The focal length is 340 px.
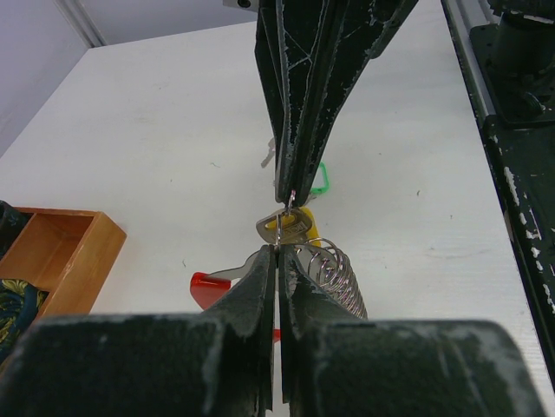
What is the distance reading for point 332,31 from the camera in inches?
4.14

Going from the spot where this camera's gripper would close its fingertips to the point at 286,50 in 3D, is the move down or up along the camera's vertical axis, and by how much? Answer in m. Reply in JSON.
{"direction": "up", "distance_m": 0.070}

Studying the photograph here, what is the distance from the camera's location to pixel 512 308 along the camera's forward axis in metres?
0.259

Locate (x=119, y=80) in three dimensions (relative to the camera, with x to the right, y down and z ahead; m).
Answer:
(-0.301, -0.234, 0.617)

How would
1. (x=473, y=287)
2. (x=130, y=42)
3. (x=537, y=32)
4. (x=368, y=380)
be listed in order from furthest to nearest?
1. (x=130, y=42)
2. (x=537, y=32)
3. (x=473, y=287)
4. (x=368, y=380)

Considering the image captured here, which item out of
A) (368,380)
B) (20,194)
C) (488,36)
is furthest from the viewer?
(20,194)

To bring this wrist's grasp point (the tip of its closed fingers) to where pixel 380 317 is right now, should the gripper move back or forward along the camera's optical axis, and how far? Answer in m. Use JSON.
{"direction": "forward", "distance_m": 0.127}

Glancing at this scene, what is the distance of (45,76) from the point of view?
2.155 feet

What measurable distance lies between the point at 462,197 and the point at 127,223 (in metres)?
0.367

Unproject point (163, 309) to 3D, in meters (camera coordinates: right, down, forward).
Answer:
(-0.114, 0.097, 0.322)

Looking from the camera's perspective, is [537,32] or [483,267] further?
[537,32]

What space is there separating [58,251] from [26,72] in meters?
0.433

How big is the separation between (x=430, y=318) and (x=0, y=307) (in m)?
0.382

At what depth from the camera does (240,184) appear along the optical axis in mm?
396

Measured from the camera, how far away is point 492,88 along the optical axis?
38.7cm

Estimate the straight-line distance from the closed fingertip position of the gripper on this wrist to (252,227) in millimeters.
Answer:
210

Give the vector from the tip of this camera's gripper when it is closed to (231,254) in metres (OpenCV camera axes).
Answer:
(-0.050, 0.027, 0.193)

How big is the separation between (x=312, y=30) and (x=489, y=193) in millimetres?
290

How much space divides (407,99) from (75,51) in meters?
0.703

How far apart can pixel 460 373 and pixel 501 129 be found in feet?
1.337

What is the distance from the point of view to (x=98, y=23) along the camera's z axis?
74.2 centimetres

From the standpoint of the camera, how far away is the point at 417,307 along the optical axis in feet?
0.898

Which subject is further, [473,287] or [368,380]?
[473,287]

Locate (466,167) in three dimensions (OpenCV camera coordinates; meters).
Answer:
(0.189, -0.042, 0.344)

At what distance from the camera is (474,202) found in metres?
0.318

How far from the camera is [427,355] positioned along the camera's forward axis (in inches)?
1.22

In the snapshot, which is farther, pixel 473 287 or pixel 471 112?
pixel 471 112
